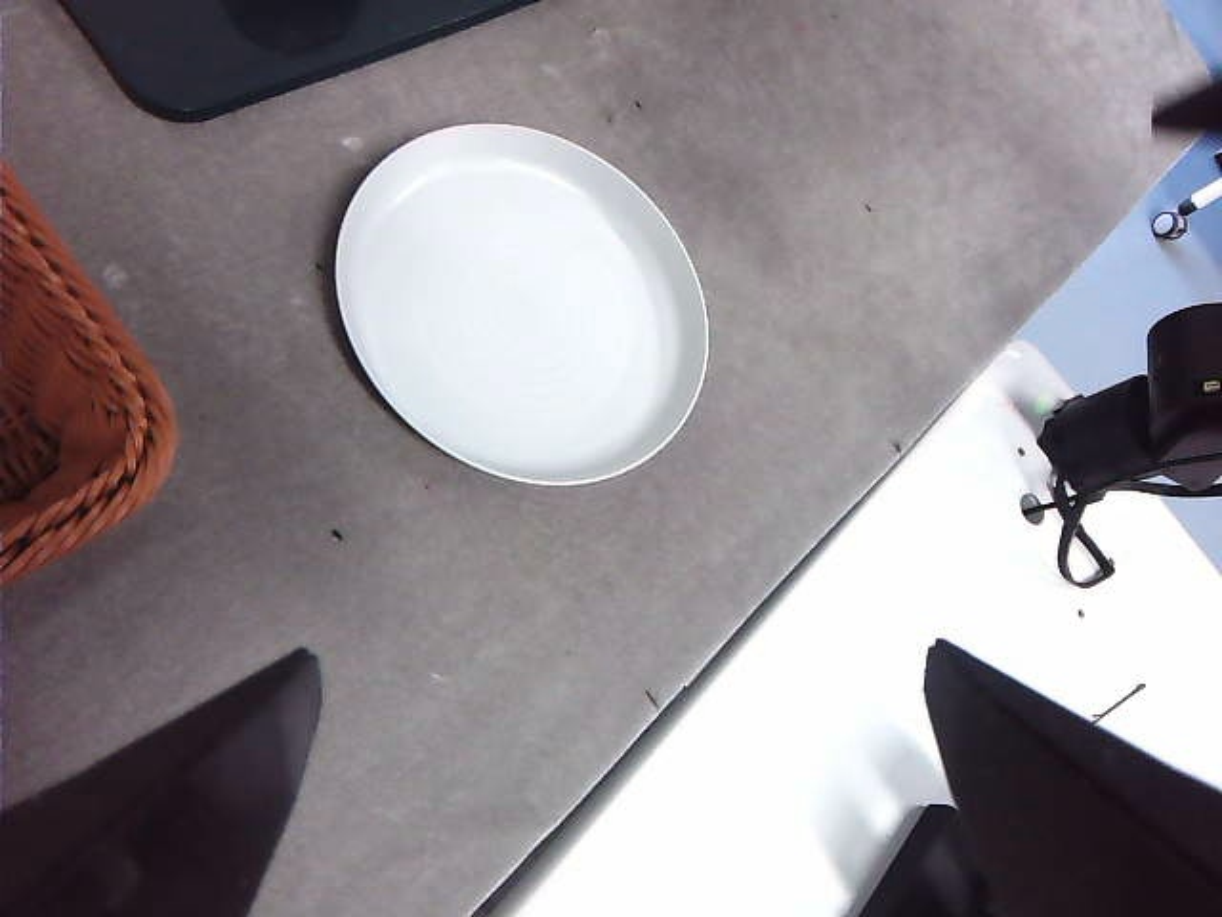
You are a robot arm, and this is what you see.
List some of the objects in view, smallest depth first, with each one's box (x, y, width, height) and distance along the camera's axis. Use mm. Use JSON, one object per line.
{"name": "brown wicker basket", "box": [0, 162, 178, 421], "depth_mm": 297}
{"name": "black tray", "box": [61, 0, 472, 122], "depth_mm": 384}
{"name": "white plate", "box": [336, 124, 372, 361], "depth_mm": 427}

